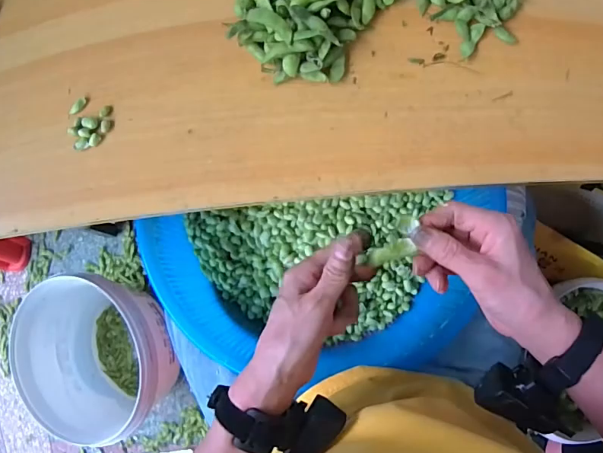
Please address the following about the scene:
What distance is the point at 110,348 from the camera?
41.49 inches

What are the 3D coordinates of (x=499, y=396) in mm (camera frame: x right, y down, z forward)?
(137, 121, 294)

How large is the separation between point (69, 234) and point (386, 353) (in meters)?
0.973

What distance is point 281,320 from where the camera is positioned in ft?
1.084

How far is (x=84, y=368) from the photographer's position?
0.971m

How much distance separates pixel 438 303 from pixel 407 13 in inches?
13.12

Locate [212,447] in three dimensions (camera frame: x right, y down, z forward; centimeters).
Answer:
(-7.5, 16.1, 32.0)

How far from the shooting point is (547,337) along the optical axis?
0.281m

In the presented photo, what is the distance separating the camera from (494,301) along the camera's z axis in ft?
0.961

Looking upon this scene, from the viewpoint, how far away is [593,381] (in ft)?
0.873

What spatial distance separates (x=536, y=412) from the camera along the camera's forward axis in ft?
0.968

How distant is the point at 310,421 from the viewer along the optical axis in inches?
13.85

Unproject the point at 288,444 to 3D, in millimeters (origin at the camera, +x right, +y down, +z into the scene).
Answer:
(-17, 175, 353)

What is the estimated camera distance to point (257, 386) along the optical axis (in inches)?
12.66
